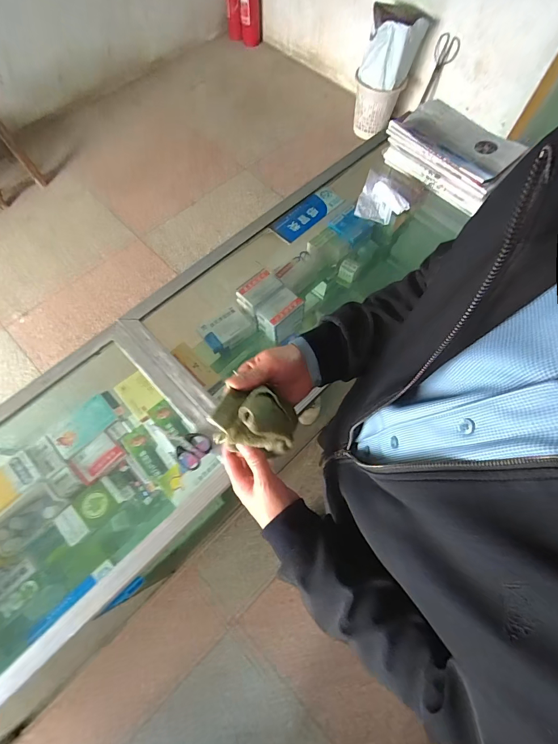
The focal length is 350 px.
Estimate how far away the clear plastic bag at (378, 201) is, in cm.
85.8
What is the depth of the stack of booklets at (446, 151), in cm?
89.5
